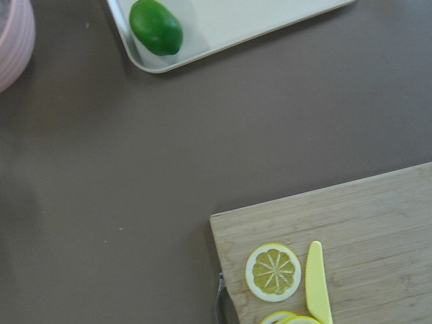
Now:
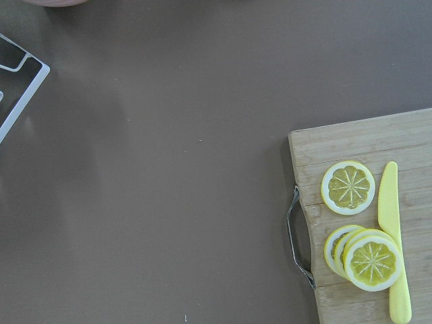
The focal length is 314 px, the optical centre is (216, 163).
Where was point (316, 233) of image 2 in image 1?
[244, 322]
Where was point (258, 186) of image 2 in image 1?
[184, 274]
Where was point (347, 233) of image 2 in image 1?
[277, 322]
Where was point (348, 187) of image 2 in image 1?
[273, 271]
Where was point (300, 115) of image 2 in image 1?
[222, 195]
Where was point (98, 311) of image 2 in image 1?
out of view
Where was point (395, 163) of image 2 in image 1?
[319, 242]
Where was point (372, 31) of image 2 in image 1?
[287, 106]
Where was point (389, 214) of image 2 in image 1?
[317, 298]
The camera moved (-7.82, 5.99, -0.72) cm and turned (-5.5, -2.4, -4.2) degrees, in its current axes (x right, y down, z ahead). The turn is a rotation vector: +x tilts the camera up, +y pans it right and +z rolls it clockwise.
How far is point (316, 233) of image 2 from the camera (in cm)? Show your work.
Same point in image 1: (244, 322)
Lens distortion: small
Without the rotation = (244, 322) rotated by (5.5, 2.4, 4.2) degrees = (246, 288)
Disparity in x = 246 - 316 = -70 px
Pixels from centre = 246 - 216 = 30 px
Depth = (focal length * move right - pixels from centre * move ahead) / disparity = (314 * (-7.82) - 30 * (-0.72)) / (-70) = (-2455.48 - (-21.6)) / (-70) = -2433.88 / (-70) = 34.8 cm
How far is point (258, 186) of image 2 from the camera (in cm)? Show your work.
Same point in image 1: (184, 274)
Lens distortion: small
Without the rotation = (184, 274) rotated by (5.5, 2.4, 4.2) degrees = (191, 239)
Disparity in x = 191 - 258 = -67 px
Pixels from centre = 191 - 216 = -25 px
Depth = (focal length * move right - pixels from centre * move ahead) / disparity = (314 * (-7.82) - (-25) * (-0.72)) / (-67) = (-2455.48 - 18) / (-67) = -2473.48 / (-67) = 36.9 cm
